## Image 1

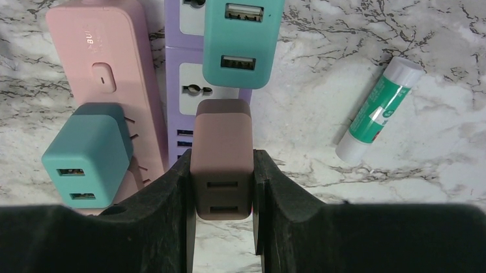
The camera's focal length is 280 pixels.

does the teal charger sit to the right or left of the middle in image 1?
left

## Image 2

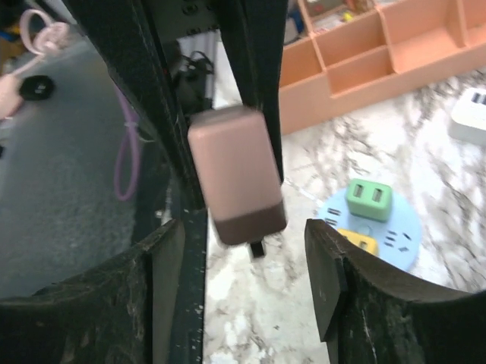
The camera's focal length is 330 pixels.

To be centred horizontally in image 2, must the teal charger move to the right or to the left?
left

